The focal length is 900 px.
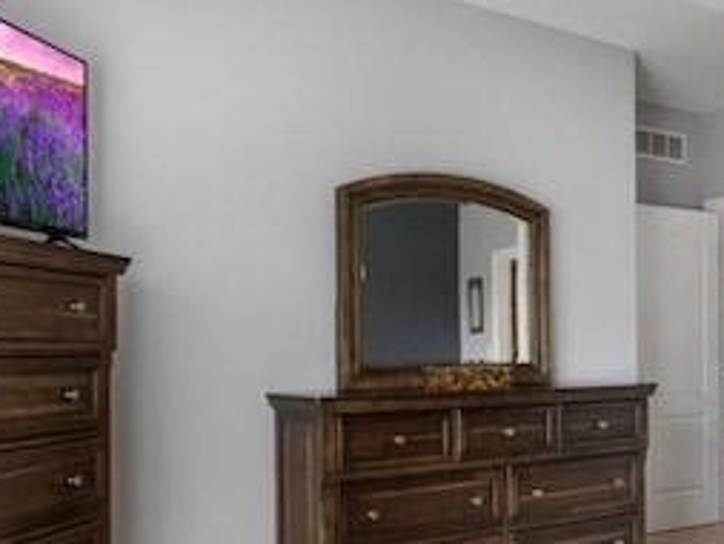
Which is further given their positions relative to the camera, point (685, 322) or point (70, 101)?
point (685, 322)

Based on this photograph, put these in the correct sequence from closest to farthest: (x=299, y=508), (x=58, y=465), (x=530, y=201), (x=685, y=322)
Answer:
(x=58, y=465) → (x=299, y=508) → (x=530, y=201) → (x=685, y=322)

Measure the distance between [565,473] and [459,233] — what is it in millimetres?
1136

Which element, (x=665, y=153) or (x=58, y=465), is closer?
(x=58, y=465)

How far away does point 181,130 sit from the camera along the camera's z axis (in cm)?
347

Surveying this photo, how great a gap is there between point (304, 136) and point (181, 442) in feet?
4.08

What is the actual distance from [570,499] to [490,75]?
6.24ft

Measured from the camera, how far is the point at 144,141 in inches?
134

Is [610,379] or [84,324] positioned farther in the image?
[610,379]

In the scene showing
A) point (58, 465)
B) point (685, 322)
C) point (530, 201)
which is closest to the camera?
point (58, 465)

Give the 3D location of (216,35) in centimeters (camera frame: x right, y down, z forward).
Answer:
(-49, -84, 357)

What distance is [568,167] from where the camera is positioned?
4.27m

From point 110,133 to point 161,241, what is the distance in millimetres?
387

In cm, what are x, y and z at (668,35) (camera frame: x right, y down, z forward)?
(149, -115, 433)

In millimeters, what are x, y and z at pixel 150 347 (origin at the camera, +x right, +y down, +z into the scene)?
(-707, 278, 3341)

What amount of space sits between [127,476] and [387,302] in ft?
3.86

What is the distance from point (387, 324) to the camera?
12.2 ft

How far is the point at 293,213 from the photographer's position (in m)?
3.62

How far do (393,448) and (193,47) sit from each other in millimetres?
1599

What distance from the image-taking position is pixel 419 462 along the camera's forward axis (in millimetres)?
3196

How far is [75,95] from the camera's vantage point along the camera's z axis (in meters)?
3.06

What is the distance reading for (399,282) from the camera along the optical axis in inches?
149

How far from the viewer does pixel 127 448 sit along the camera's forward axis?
3284 mm
